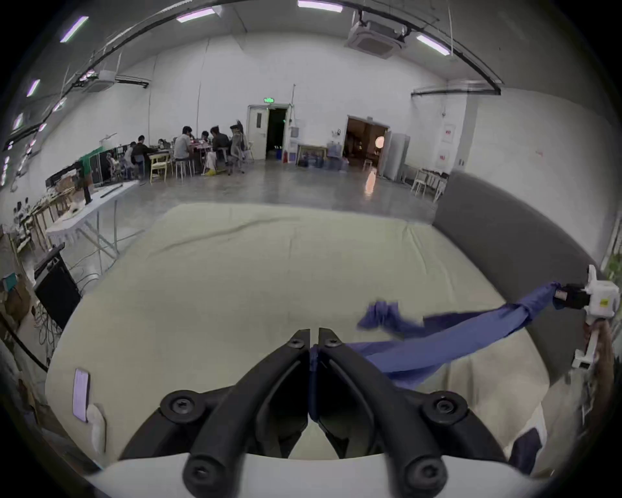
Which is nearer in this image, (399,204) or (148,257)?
(148,257)

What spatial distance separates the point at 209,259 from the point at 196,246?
0.125 meters

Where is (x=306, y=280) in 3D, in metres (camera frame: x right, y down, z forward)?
(-0.018, 0.107, 0.630)

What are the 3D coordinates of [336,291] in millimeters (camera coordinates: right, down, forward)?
(82, 139, 601)

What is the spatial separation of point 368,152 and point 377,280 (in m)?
7.837

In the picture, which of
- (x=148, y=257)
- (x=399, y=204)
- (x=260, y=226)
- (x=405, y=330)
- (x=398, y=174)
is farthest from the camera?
(x=398, y=174)

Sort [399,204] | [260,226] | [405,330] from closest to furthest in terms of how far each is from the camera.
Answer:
1. [405,330]
2. [260,226]
3. [399,204]

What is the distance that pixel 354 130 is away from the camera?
616.4 cm

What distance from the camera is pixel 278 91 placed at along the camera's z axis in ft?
15.350

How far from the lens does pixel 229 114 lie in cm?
491.8

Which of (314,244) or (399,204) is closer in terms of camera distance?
(314,244)

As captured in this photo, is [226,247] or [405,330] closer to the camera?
[405,330]

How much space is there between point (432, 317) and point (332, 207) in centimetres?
240.9

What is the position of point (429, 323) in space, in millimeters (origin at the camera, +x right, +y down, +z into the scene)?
(386, 242, 495)

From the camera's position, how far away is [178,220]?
870 mm

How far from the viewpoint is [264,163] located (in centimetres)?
554.5

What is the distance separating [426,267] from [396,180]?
6.291 metres

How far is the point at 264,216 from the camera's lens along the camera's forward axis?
1010mm

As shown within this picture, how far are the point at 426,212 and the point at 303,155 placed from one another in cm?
421.8

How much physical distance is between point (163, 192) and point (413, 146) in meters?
8.348

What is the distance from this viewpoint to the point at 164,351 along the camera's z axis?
0.322 m

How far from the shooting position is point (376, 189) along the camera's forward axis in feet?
14.404

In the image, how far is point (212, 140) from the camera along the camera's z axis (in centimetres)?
353.8
